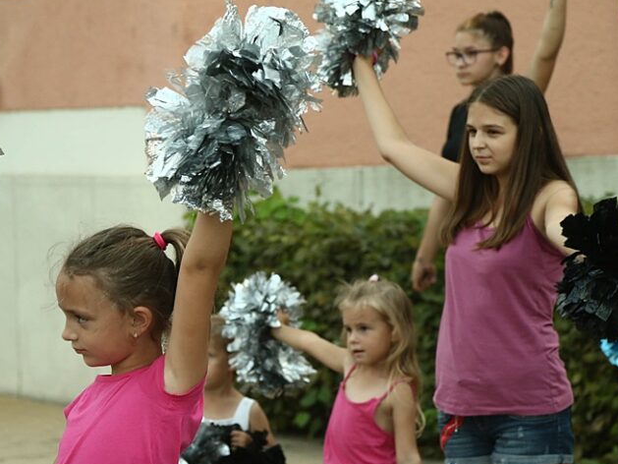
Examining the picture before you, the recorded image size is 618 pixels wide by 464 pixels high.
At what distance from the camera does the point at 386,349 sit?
546 cm

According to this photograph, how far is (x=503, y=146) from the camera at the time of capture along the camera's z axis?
447 cm

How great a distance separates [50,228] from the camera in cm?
974

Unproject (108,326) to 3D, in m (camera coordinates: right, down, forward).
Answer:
(-0.46, 0.22, 3.54)

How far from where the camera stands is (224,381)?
5.72 metres

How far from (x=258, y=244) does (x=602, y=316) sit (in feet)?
15.6

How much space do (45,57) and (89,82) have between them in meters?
0.48

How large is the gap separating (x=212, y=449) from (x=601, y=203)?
215 cm

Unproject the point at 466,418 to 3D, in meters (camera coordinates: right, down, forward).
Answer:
(0.46, 0.55, 4.56)

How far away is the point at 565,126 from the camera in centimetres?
978

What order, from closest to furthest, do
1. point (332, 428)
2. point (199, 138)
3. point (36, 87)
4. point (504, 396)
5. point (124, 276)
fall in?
point (199, 138), point (124, 276), point (504, 396), point (332, 428), point (36, 87)

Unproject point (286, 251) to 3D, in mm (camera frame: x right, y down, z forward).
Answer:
(-119, 101, 8159)

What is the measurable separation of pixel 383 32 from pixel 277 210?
378 cm

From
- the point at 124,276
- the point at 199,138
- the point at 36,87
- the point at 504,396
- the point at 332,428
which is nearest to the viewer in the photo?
the point at 199,138

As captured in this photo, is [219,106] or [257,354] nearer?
[219,106]

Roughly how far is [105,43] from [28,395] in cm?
235

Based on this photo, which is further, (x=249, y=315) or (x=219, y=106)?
(x=249, y=315)

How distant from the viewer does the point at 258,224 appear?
8404 mm

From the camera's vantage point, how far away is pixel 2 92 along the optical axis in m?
10.1

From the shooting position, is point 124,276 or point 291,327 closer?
point 124,276

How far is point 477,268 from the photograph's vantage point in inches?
178

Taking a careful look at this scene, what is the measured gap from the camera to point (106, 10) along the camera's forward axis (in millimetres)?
9438

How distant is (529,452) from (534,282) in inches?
19.1
